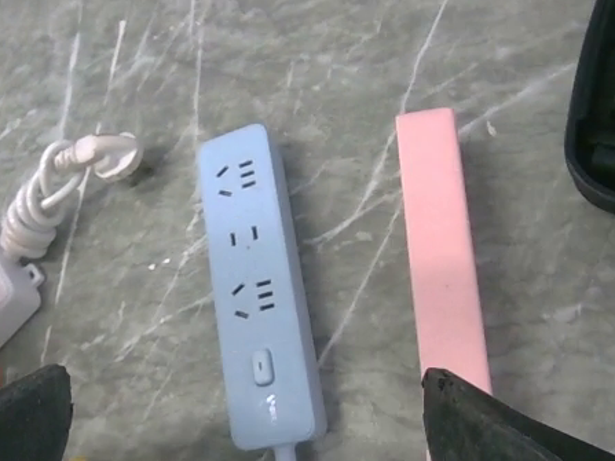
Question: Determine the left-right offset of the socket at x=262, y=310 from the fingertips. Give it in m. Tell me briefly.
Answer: Something like 0.003 metres right.

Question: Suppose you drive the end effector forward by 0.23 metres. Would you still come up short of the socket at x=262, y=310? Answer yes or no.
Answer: No

